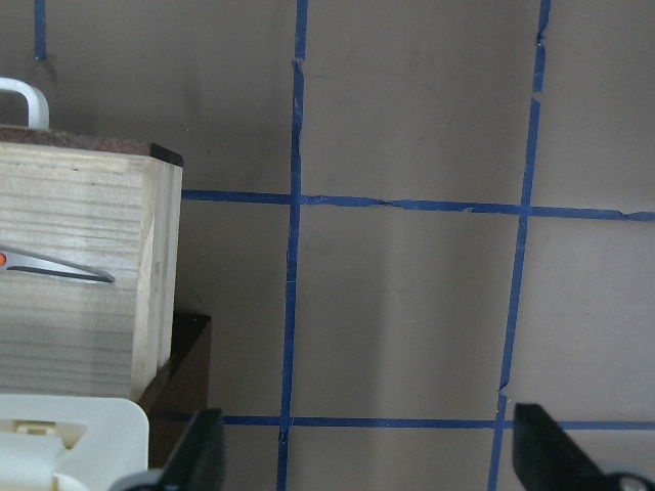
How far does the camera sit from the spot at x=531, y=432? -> 13 centimetres
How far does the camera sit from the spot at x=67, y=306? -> 36 centimetres
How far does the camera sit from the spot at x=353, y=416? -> 52 centimetres
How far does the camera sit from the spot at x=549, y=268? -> 50 centimetres
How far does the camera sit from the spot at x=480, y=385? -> 52 centimetres
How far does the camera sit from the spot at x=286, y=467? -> 52 centimetres
